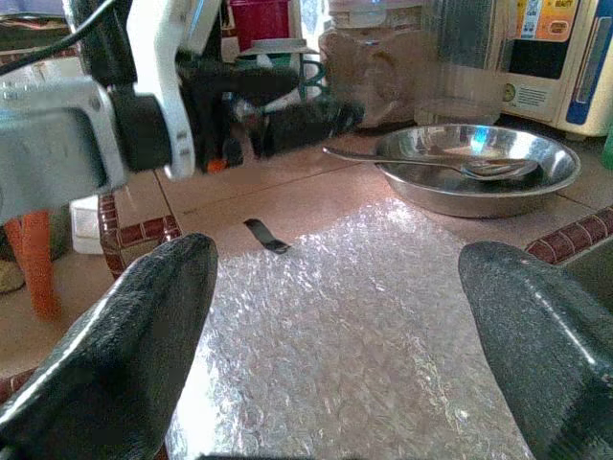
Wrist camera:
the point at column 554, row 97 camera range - 0.377 m
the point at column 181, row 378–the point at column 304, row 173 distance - 0.319 m
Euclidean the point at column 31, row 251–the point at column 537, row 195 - 0.374 m
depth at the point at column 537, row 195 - 0.264 m
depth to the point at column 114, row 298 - 0.066 m
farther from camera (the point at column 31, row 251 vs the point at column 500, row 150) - the point at column 500, row 150
